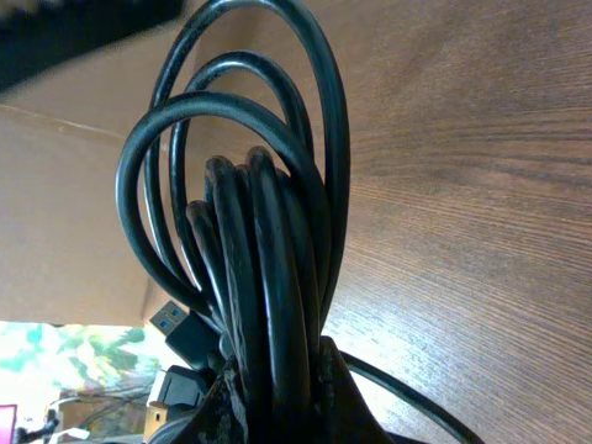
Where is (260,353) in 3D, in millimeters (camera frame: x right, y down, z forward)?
(-7, 25, 75)

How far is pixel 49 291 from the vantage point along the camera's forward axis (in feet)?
2.722

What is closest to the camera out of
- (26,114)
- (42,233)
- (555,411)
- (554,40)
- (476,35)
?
(555,411)

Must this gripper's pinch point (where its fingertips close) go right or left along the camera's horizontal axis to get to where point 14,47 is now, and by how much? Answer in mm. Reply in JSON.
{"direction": "left", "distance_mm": 59}

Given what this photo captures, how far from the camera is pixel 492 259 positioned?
227 mm

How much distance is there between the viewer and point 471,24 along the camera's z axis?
0.865ft

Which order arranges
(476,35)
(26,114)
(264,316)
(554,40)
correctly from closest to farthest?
(264,316), (554,40), (476,35), (26,114)

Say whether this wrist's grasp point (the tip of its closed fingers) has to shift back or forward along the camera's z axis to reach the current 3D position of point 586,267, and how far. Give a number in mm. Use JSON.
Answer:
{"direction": "forward", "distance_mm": 92}

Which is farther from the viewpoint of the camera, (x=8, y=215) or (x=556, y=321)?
(x=8, y=215)

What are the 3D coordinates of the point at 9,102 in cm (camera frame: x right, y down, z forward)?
(-53.9, -22.3, 73.3)

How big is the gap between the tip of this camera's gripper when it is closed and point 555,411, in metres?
0.165

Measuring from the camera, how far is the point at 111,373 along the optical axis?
2472mm

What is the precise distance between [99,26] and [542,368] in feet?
0.748

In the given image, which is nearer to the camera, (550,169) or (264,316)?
(264,316)

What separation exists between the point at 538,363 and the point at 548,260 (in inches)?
1.99

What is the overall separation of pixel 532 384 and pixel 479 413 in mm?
36

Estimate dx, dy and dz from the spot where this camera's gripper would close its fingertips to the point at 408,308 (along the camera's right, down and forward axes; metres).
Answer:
(0.078, 0.024, 0.176)

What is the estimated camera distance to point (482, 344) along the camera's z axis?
223 millimetres

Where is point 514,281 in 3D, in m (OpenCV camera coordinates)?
(0.116, 0.032, 0.214)

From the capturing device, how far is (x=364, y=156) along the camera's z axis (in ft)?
1.098

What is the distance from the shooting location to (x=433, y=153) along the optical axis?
0.900 feet

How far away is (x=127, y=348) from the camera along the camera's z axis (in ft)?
8.231

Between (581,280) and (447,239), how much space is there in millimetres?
78

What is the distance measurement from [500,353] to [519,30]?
0.184 m

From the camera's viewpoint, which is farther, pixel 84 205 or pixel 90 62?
pixel 84 205

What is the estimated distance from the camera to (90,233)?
2.786ft

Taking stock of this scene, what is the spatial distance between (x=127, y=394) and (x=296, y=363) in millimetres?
2889
